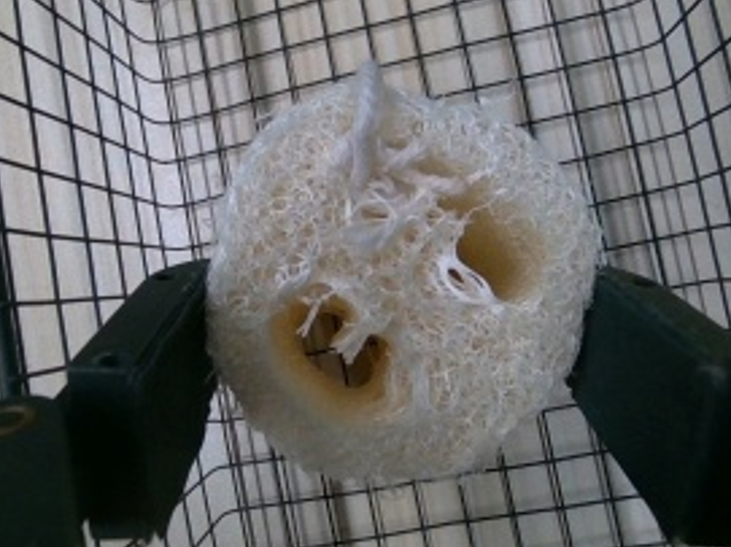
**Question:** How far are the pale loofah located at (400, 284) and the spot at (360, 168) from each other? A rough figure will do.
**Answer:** 17 mm

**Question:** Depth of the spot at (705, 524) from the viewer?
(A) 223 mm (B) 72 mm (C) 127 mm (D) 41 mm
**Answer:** (B) 72 mm

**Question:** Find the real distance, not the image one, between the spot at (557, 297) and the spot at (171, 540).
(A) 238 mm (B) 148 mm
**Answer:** (B) 148 mm

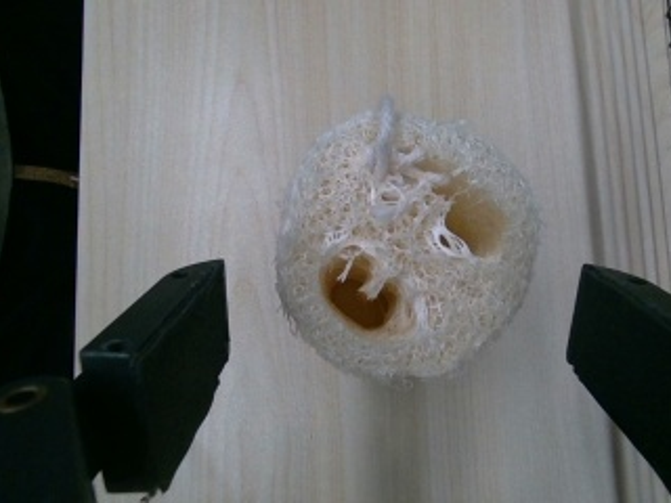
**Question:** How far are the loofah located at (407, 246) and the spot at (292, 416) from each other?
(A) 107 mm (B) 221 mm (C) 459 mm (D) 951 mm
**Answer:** (A) 107 mm

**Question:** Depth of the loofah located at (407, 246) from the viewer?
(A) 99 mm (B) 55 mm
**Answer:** (A) 99 mm

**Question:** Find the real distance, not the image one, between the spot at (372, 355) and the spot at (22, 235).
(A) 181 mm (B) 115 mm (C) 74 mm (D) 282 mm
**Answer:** (D) 282 mm

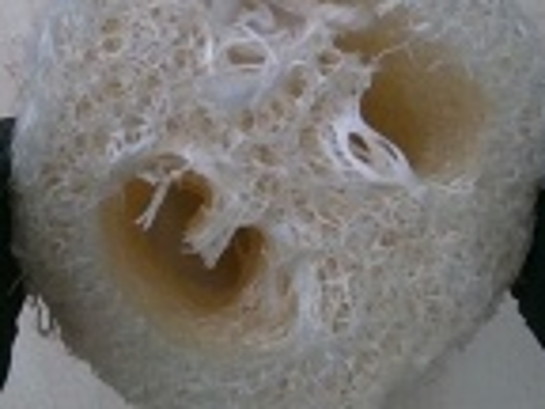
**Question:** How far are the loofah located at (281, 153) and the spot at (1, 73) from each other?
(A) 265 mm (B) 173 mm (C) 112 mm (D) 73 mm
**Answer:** (C) 112 mm

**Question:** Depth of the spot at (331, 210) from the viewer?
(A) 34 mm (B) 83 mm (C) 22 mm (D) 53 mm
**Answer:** (B) 83 mm

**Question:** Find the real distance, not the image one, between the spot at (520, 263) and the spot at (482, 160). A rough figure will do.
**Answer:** 15 mm

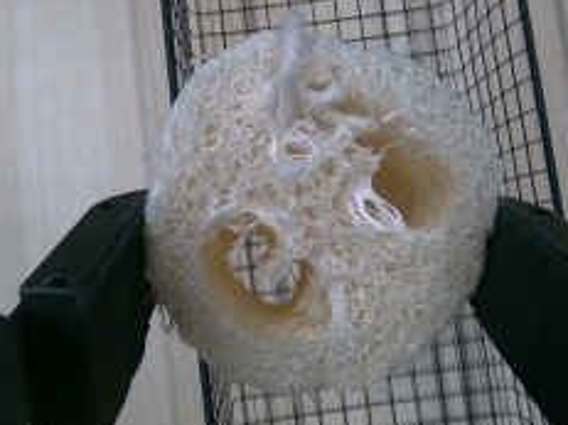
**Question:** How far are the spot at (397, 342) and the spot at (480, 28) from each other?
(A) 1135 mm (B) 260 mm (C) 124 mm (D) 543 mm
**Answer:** (B) 260 mm

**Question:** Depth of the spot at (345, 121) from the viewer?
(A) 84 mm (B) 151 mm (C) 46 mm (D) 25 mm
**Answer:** (A) 84 mm

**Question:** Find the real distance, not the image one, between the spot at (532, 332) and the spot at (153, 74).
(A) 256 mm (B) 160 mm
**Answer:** (A) 256 mm

